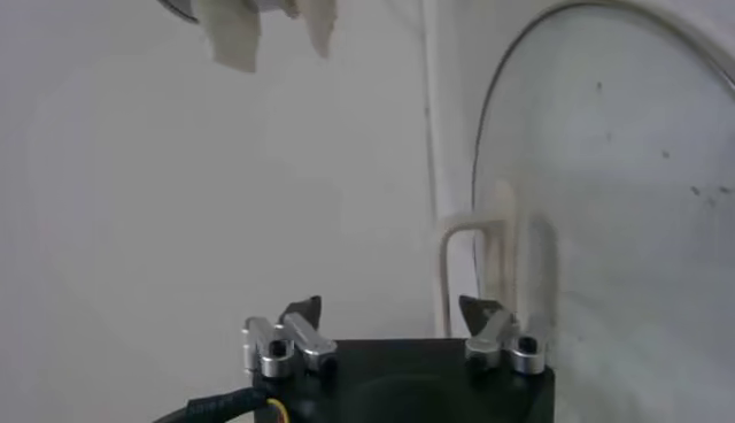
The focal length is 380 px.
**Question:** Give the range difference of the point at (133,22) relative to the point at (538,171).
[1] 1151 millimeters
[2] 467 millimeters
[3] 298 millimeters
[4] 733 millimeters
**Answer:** [3]

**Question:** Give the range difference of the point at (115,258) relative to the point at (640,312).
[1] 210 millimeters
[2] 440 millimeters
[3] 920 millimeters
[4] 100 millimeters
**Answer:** [2]

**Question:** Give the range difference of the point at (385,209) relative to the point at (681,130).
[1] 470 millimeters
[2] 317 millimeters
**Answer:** [1]

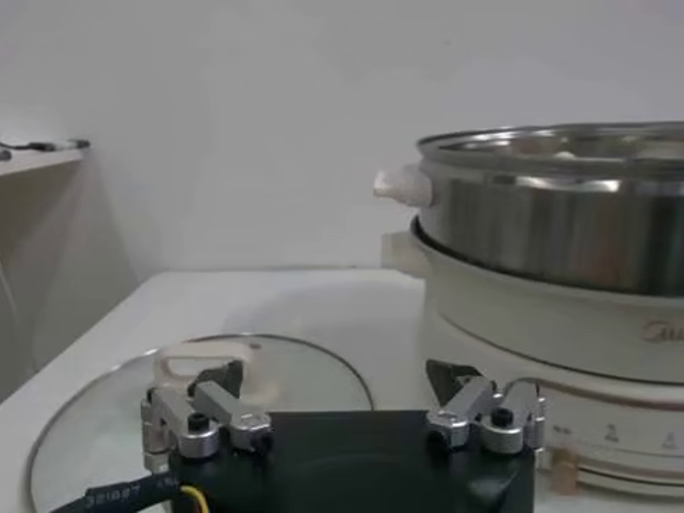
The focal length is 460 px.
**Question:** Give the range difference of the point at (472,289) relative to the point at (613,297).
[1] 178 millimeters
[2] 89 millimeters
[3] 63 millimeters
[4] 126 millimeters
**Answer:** [3]

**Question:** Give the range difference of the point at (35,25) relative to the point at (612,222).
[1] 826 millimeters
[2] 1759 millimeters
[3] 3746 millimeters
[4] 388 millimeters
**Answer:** [4]

